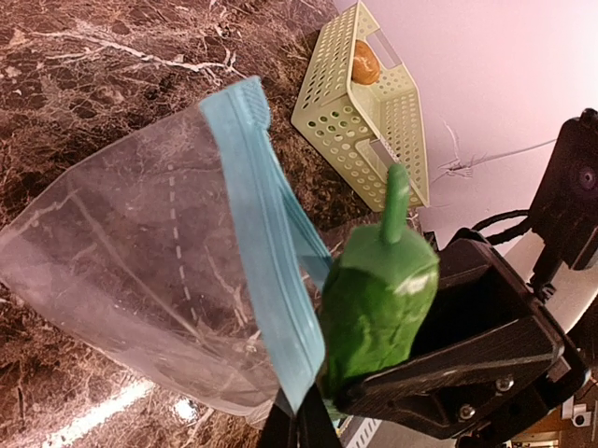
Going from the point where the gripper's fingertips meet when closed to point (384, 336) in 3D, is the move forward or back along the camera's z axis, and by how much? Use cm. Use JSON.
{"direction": "back", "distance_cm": 2.1}

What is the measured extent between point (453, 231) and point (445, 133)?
0.727 ft

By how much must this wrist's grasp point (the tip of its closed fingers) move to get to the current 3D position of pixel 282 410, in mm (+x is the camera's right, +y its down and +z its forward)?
(-5, -7, -20)

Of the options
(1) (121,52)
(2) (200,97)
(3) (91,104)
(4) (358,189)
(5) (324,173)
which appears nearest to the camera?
(3) (91,104)

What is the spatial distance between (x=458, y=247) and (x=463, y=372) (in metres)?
0.060

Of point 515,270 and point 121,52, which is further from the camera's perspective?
point 121,52

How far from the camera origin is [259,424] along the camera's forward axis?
0.224 m

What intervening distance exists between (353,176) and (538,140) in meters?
0.439

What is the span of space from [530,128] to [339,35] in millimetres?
426

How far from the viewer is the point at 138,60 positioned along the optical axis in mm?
208

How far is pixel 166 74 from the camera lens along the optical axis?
0.227 metres

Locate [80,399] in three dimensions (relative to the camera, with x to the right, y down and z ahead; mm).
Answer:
(-119, 99, 136)

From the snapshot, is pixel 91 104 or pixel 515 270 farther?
pixel 91 104

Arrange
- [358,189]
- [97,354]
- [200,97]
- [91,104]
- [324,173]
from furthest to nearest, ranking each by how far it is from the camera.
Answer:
[358,189], [324,173], [200,97], [91,104], [97,354]

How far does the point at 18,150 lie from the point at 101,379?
141mm

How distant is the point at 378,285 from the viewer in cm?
6.6

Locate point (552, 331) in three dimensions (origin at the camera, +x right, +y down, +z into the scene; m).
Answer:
(0.105, 0.043, 0.093)

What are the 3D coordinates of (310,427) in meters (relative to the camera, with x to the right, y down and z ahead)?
(0.005, 0.048, 0.066)

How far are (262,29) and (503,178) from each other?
543 mm

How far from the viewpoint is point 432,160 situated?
2.082 ft

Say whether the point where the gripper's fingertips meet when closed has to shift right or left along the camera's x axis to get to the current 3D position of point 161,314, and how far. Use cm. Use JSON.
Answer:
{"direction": "left", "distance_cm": 8.9}

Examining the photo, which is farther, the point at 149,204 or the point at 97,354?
the point at 149,204

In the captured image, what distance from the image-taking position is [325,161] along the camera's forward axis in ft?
1.233

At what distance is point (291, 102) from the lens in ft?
1.153

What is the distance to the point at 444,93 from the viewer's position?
1.865 feet

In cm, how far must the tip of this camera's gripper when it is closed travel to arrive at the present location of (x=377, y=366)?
2.9

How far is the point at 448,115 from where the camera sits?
57.9cm
